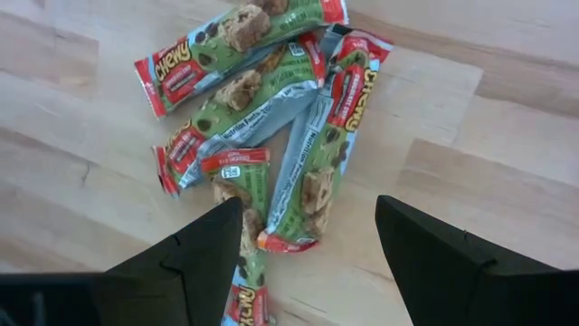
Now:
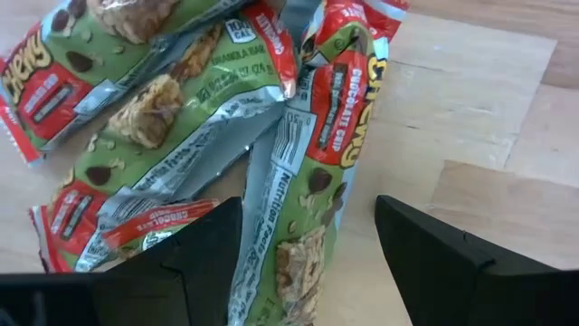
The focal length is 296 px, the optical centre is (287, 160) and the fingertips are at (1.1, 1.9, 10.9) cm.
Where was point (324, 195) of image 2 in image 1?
[334, 145]
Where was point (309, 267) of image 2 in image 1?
[321, 192]
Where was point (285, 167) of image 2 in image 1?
[313, 129]
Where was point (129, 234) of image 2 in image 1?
[213, 165]
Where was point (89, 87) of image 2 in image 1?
[204, 74]
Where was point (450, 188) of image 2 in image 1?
[417, 157]
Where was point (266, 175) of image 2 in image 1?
[301, 134]
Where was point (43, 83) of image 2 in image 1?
[182, 70]
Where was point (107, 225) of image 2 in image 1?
[201, 158]
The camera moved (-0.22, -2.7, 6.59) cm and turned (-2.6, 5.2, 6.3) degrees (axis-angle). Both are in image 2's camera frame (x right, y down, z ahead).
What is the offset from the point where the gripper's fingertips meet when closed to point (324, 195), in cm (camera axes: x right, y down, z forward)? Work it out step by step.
In image 1: (334, 145)
Lens distortion: small
Without the rotation = (334, 145) rotated by (2.6, -5.2, -6.3) degrees = (304, 128)
Disparity in y = 128 - 195 = -67 px
Pixels from centre = 128 - 160 = -32 px
Depth = (focal length × move down - pixels from centre × move ahead) / disparity = (296 × (-2.7) - (-32) × 6.59) / (-67) = (-799.2 - (-210.88)) / (-67) = -588.32 / (-67) = 8.8 cm
Right of the camera = (x - centre x) × depth / focal length = (324 - 287) × 8.8 / 296 = 1.1 cm
Down from the camera = (y - centre y) × depth / focal length = (195 - 160) × 8.8 / 296 = 1.0 cm
From the fingertips = (right, down, depth) - fingertips = (1.1, 1.0, 8.8) - (1.1, 1.9, 10.9) = (0.0, -0.9, -2.1) cm
Between the fingers? maybe
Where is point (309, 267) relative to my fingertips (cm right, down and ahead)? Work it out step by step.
In image 1: (321, 192)
Lens distortion: small
Without the rotation = (321, 192) rotated by (2.6, -5.2, -6.3) degrees = (296, 176)
Disparity in y = 176 - 267 = -91 px
Pixels from centre = 176 - 160 = 16 px
Depth = (focal length × move down - pixels from centre × move ahead) / disparity = (296 × (-2.7) - 16 × 6.59) / (-91) = (-799.2 - 105.44) / (-91) = -904.64 / (-91) = 9.9 cm
Right of the camera = (x - centre x) × depth / focal length = (309 - 287) × 9.9 / 296 = 0.7 cm
Down from the camera = (y - centre y) × depth / focal length = (267 - 160) × 9.9 / 296 = 3.6 cm
From the fingertips = (right, down, depth) - fingertips = (0.7, 3.6, 9.9) - (1.1, 1.9, 10.9) = (-0.4, 1.7, -1.0) cm
Between the fingers? maybe
